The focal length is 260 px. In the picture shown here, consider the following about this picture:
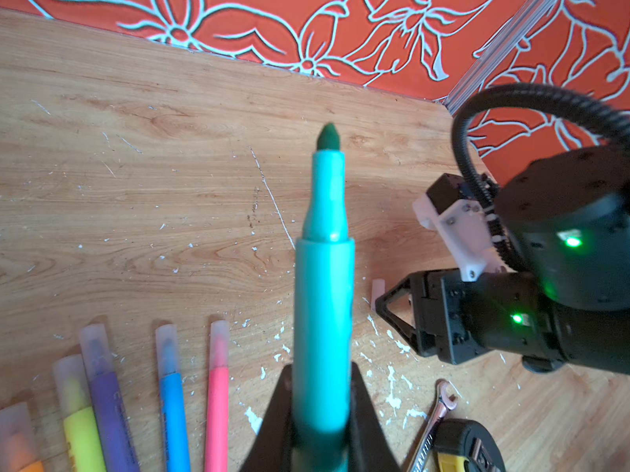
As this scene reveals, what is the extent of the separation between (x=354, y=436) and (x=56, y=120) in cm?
38.3

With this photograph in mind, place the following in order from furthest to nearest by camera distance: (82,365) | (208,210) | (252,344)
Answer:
(208,210) → (252,344) → (82,365)

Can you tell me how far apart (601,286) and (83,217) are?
1.211 feet

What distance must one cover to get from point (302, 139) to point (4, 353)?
369mm

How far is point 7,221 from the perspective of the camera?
0.219 metres

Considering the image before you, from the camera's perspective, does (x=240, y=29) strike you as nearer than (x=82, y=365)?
No

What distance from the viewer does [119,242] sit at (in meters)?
0.245

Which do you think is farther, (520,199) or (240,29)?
(240,29)

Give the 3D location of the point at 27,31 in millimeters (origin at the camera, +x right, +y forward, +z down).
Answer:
(-345, 309, -229)

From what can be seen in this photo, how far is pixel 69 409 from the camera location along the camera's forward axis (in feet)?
0.589

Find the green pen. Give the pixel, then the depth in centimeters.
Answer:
(324, 286), 6.6 centimeters

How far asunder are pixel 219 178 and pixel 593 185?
0.318 meters

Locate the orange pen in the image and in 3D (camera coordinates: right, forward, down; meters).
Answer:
[16, 437], at (-0.187, 0.171, 0.117)

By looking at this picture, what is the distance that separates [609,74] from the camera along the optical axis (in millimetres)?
492

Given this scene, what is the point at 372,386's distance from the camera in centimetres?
27.6

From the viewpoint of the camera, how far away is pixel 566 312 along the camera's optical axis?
0.160m

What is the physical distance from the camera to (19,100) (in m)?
0.268

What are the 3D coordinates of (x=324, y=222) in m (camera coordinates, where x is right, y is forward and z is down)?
(0.002, 0.066, -0.003)

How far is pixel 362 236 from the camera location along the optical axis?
36.6 cm
